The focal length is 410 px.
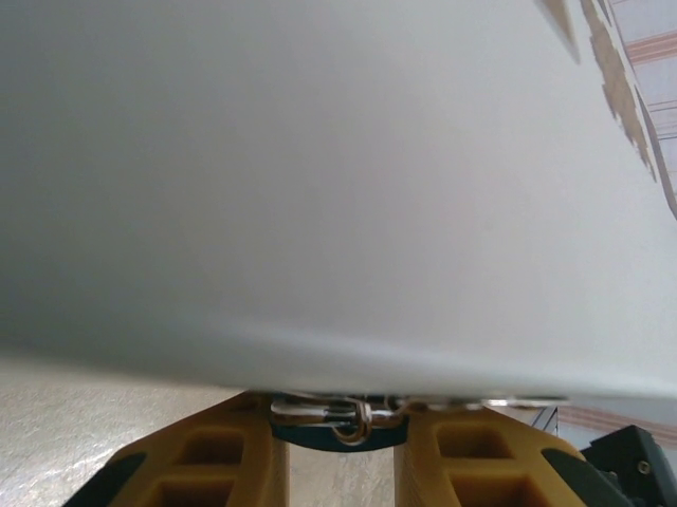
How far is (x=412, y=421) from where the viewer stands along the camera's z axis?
2.84 inches

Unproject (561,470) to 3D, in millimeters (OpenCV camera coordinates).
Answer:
(33, 32, 59)

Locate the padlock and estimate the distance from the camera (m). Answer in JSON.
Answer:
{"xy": [317, 435], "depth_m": 0.071}

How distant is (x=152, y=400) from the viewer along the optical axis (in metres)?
0.14

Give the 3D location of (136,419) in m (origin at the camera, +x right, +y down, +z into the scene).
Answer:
(-0.068, 0.058, 0.141)

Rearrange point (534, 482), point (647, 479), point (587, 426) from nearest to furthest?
point (534, 482) → point (647, 479) → point (587, 426)

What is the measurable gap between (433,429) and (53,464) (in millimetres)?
118

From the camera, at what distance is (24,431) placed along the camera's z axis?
0.12 m

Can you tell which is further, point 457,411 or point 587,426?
point 587,426

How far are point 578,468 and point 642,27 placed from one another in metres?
0.70

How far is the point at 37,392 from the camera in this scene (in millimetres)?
118

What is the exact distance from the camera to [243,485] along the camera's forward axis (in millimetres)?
57

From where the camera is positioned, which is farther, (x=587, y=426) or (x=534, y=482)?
(x=587, y=426)

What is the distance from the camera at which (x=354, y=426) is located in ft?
0.23

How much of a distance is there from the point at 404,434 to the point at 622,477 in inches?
6.09

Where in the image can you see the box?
(317, 190)

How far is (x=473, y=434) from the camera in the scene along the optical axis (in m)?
0.07

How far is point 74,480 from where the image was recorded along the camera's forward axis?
12.6 cm
